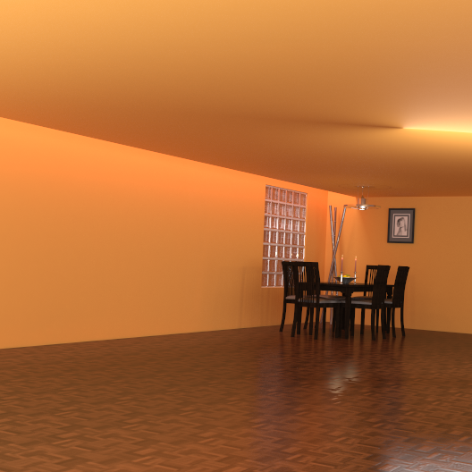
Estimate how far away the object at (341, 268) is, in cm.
873.2
